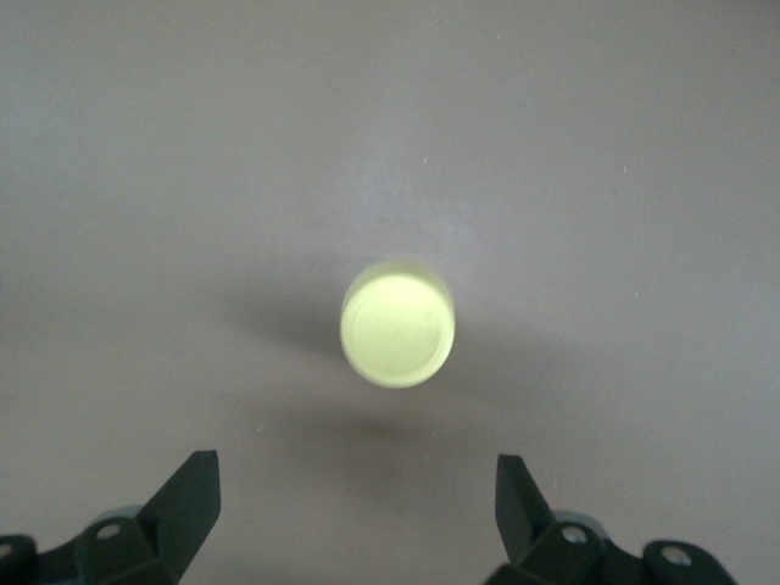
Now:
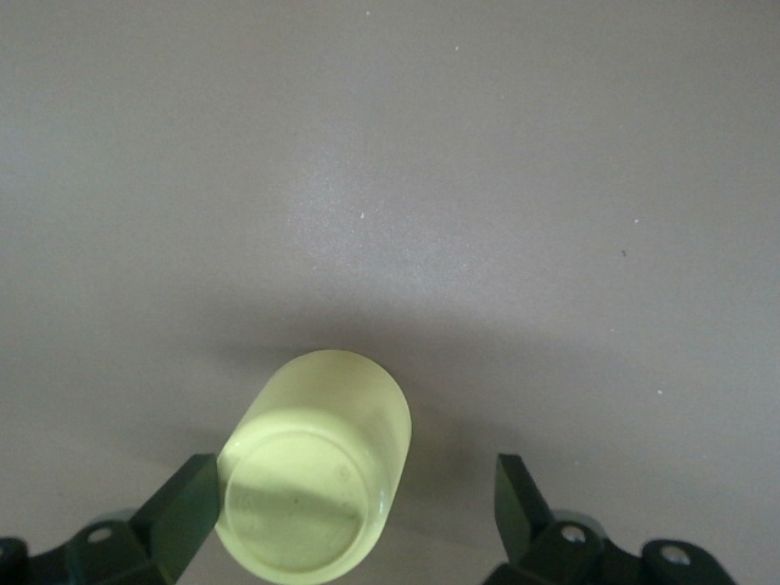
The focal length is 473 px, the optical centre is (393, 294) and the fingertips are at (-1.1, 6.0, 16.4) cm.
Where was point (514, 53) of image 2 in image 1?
[541, 41]
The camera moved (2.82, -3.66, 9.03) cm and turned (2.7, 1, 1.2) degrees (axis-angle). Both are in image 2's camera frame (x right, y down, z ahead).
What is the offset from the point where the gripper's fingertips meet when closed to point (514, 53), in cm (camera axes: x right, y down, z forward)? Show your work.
Same point in image 1: (541, 41)
Lens distortion: small
Corrected for the turn = (541, 41) rotated by (-2.7, -1, -1.2) degrees = (524, 67)
Parallax in y = 67 − 53 = 14 px
Pixels from centre = 67 − 294 = -227 px
Depth = (focal length × move down − pixels from centre × move ahead) ÷ parallax = (473 × (-3.66) − (-227) × 9.03) ÷ 14 = (-1731.18 − (-2049.81)) ÷ 14 = 318.63 ÷ 14 = 22.8 cm
Right of the camera ≈ 6.0 cm
Down from the camera ≈ -11.7 cm
From the fingertips = (right, down, depth) − fingertips = (6.0, -11.7, 22.8) − (-1.1, 6.0, 16.4) = (7.1, -17.7, 6.4) cm
Would the fingertips close on that exact spot? no
